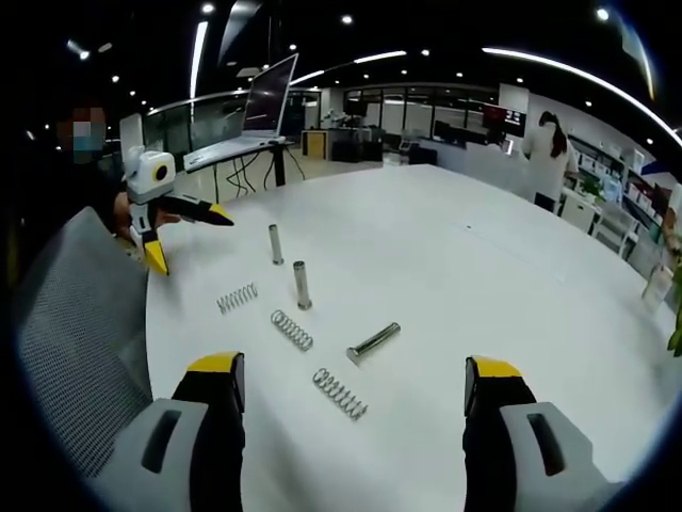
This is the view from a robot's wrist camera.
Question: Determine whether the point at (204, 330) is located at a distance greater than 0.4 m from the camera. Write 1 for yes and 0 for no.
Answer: 0

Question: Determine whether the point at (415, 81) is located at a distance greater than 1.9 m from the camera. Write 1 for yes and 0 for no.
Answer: 1

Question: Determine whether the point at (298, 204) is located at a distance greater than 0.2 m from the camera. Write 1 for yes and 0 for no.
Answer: 1

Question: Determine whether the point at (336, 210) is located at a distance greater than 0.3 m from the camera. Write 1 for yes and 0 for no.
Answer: 1

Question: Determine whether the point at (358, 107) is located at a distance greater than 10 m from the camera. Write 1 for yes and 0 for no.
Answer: 0

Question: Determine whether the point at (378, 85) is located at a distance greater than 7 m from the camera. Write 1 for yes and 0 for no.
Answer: 0

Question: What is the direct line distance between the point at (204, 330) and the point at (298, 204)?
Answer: 0.4 m

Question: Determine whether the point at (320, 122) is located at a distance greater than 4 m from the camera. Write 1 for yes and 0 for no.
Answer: 1

